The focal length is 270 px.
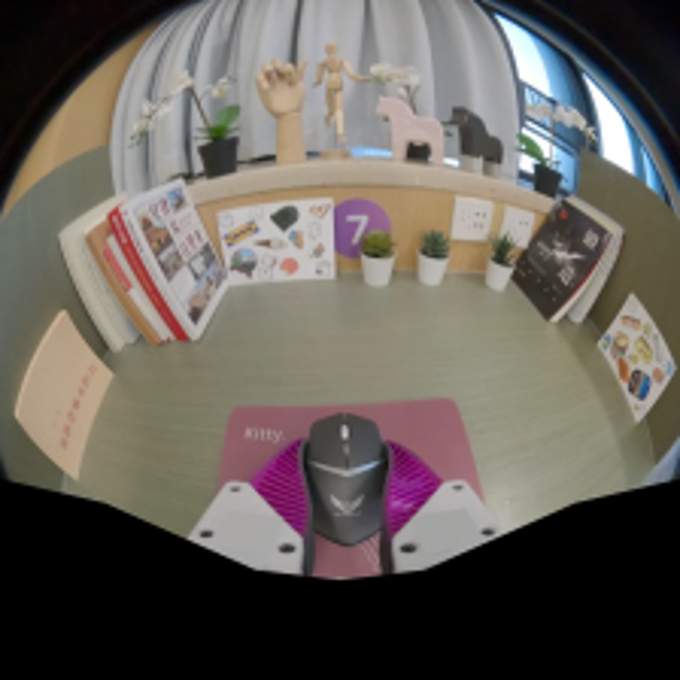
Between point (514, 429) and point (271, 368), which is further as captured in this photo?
point (271, 368)

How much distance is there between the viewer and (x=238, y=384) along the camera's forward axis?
1.042ft

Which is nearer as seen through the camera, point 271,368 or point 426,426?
point 426,426

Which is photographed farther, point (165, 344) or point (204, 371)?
point (165, 344)

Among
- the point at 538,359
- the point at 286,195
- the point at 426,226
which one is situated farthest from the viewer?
the point at 426,226

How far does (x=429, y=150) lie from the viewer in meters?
0.412

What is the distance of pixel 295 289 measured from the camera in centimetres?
47.1

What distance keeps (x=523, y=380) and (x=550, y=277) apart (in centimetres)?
26.3

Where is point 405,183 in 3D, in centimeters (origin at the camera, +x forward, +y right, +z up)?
(39.5, 11.2, 27.0)

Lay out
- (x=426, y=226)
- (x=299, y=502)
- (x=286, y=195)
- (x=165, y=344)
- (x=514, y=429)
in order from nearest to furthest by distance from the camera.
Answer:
(x=299, y=502) < (x=514, y=429) < (x=165, y=344) < (x=286, y=195) < (x=426, y=226)

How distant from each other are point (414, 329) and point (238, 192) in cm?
37.7

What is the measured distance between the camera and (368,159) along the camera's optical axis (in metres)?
0.441

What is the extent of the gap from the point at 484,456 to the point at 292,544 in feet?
0.813

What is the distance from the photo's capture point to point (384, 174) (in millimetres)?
385

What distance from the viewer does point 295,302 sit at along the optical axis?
44.3cm

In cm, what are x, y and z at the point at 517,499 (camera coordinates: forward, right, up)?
(18.8, 18.5, -16.7)

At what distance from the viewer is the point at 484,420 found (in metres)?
0.266

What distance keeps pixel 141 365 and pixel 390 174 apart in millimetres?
524

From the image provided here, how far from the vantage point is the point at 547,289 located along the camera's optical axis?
1.308 ft

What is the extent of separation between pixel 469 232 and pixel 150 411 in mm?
617

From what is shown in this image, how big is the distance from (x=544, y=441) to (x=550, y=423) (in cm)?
3.2

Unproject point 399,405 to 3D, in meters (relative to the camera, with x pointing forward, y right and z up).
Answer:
(0.288, 0.066, -0.074)

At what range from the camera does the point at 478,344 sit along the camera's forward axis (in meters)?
0.356
